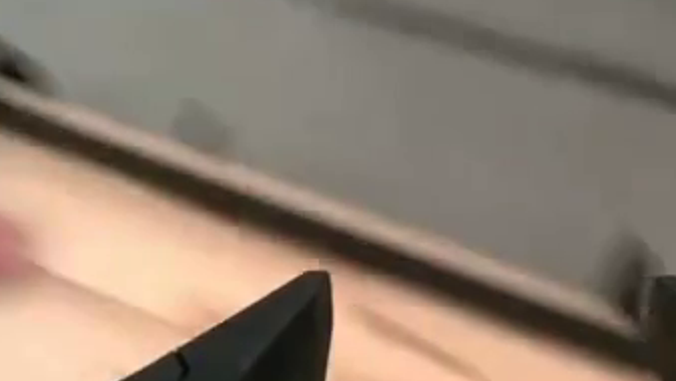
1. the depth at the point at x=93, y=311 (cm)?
around 48.3 centimetres
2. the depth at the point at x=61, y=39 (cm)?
around 72.0 centimetres
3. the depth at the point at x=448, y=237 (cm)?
around 54.5 centimetres
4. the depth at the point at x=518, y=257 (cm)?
around 51.9 centimetres
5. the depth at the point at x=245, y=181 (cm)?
around 54.5 centimetres
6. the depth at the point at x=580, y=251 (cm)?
around 52.6 centimetres
